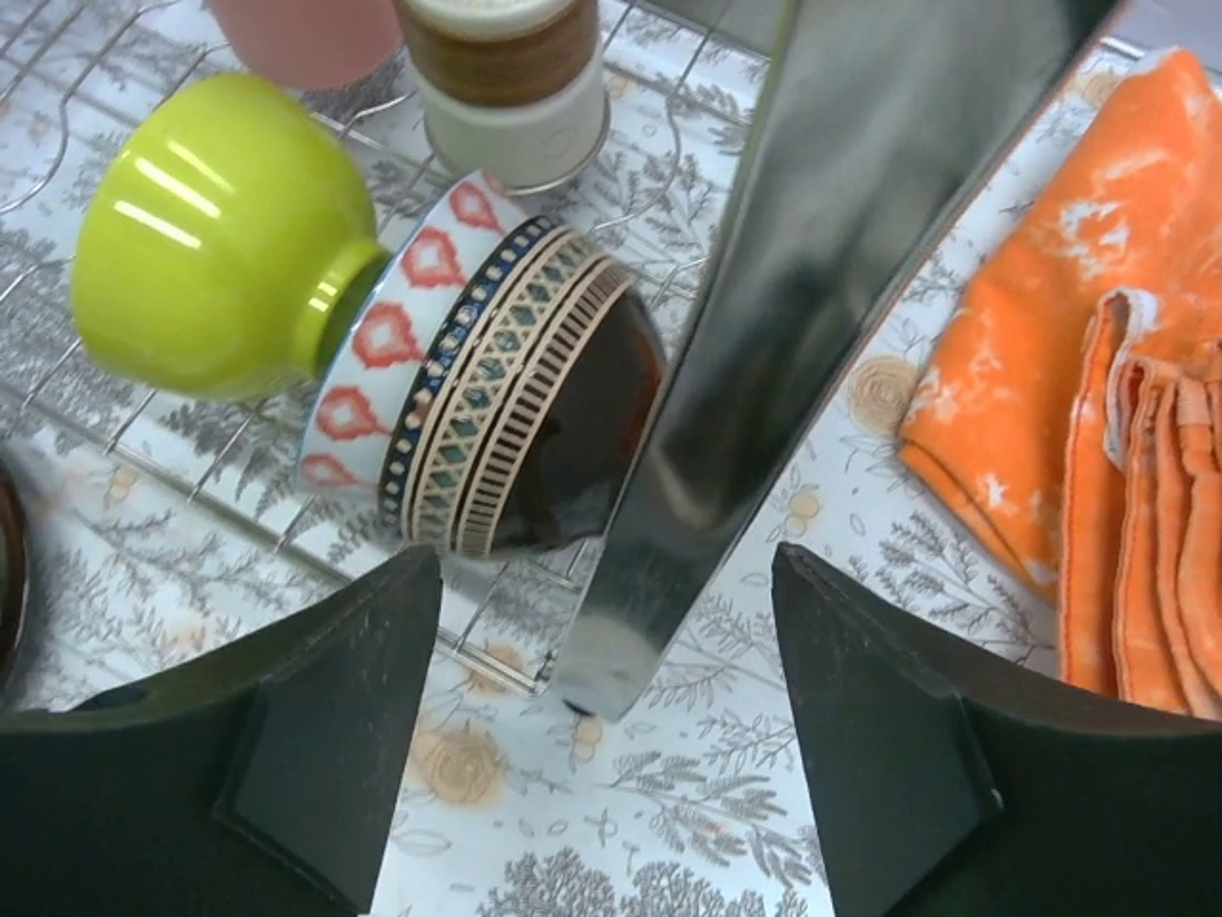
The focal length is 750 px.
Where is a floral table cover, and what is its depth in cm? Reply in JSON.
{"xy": [537, 810], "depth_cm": 29.2}
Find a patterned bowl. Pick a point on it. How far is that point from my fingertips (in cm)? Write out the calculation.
Where the fingertips would meet: pixel (604, 563), depth ≈ 14.9 cm
Patterned bowl: pixel (379, 358), depth ≈ 18.9 cm
Ahead = object depth - fingertip depth = 18.9 - 14.9 = 4.0 cm
Right of the fingertips ≈ -5.7 cm
Down from the fingertips ≈ -4.6 cm
Straight-line distance = sqrt(ahead^2 + right^2 + down^2) = sqrt(4.0^2 + (-5.7)^2 + (-4.6)^2) = 8.3 cm
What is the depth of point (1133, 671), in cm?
25.9
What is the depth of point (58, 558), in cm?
31.4
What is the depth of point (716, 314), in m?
0.088
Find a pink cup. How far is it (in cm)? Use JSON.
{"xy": [298, 42], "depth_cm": 28.4}
